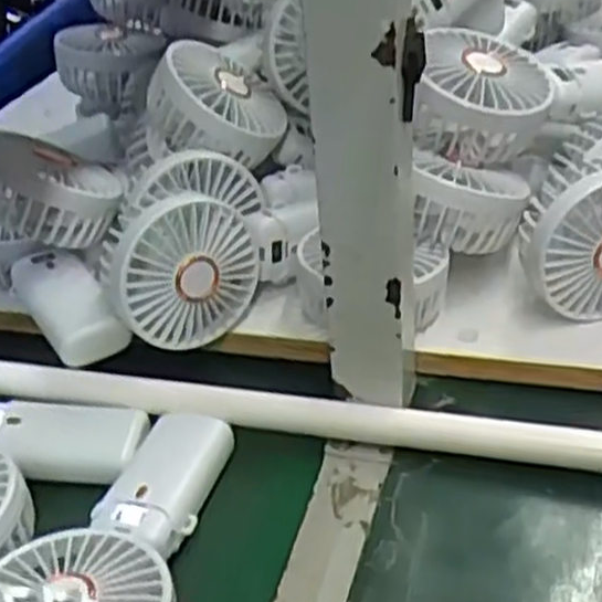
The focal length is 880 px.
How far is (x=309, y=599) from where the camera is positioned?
0.395 metres

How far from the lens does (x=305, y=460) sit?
1.570 ft

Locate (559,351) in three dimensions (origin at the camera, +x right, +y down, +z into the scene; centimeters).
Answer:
(14.6, 2.9, 48.8)

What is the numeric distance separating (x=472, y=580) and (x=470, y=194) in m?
0.204

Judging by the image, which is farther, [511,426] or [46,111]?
[46,111]

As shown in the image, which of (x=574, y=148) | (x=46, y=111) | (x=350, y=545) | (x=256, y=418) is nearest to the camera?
(x=350, y=545)

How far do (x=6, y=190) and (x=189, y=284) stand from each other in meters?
0.119

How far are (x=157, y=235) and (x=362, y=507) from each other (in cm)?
17.9

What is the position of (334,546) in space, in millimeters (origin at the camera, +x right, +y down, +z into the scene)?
(16, 119, 419)

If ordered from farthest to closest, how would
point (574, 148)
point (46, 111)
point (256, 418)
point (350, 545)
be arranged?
point (46, 111) > point (574, 148) > point (256, 418) > point (350, 545)

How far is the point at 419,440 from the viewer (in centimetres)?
45.3

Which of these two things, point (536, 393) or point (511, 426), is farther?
point (536, 393)

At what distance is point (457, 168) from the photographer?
50.2cm

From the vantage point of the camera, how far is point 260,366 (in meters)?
0.526

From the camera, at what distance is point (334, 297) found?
0.432m

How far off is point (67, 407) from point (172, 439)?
0.229ft

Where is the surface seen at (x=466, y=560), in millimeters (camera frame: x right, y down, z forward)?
(77, 121, 398)

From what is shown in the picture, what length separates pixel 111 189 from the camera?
53.9 centimetres

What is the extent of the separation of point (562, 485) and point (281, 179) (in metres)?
0.261

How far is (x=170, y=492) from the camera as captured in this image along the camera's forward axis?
1.398 feet

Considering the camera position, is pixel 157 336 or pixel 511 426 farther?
pixel 157 336

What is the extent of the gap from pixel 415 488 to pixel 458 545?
0.142ft

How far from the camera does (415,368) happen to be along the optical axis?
0.505 m
